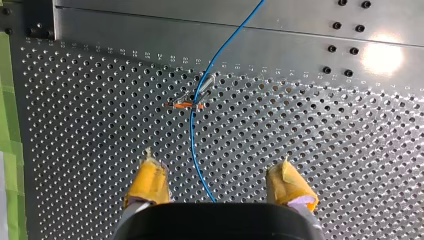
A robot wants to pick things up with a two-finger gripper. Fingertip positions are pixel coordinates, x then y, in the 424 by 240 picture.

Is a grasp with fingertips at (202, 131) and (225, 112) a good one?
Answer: No

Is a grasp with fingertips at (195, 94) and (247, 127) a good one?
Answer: No

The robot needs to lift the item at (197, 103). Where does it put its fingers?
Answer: [[171, 82], [212, 116]]

